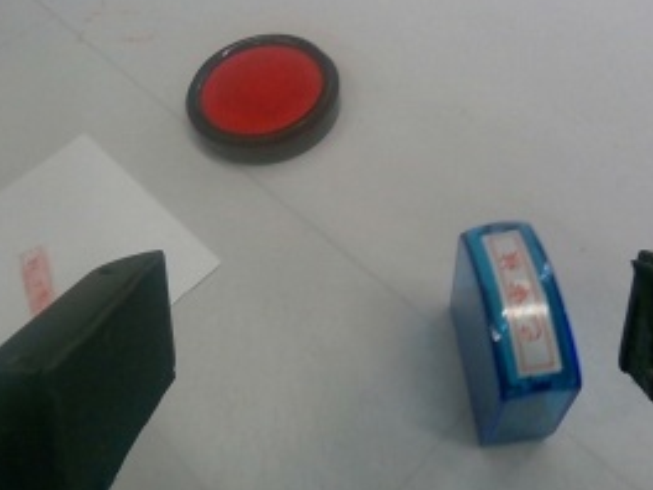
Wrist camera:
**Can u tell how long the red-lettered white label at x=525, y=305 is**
~3.7 centimetres.

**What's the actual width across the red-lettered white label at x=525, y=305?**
~1.1 centimetres.

